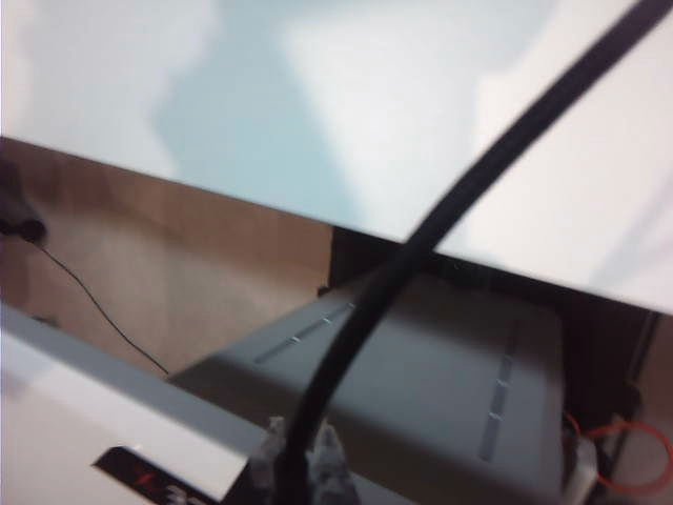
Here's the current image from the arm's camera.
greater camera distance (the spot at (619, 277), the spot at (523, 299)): the spot at (523, 299)
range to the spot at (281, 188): 151 mm
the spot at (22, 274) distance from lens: 1686 mm
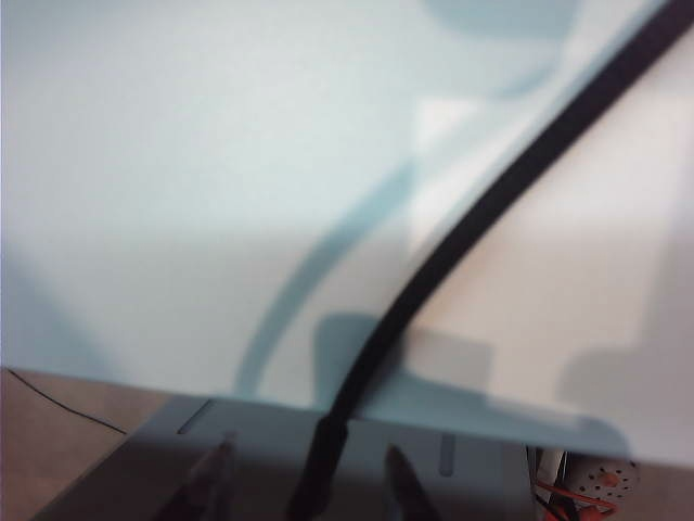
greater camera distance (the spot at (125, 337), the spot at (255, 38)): the spot at (125, 337)
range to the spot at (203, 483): 83 mm
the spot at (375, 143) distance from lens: 65 mm
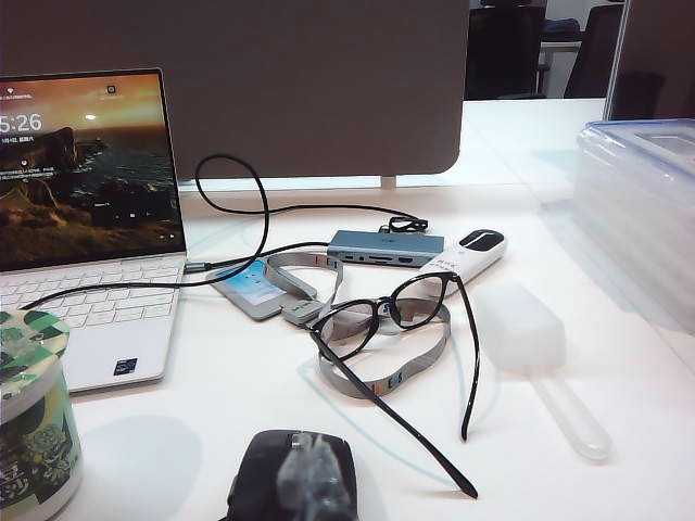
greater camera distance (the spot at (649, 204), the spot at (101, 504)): the spot at (649, 204)
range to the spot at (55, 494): 252 mm
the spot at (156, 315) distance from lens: 422 mm
